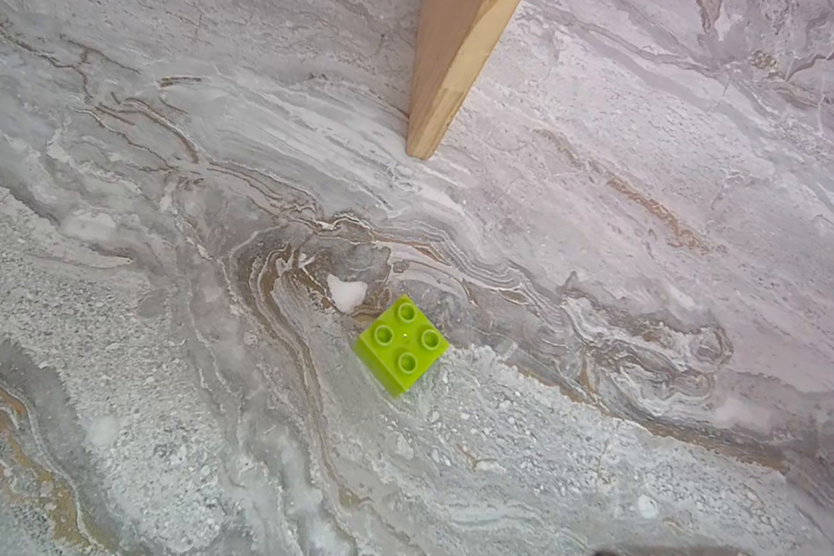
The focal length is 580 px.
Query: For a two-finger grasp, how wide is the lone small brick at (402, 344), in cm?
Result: Roughly 3.6 cm
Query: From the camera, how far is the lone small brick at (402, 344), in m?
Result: Roughly 0.269 m
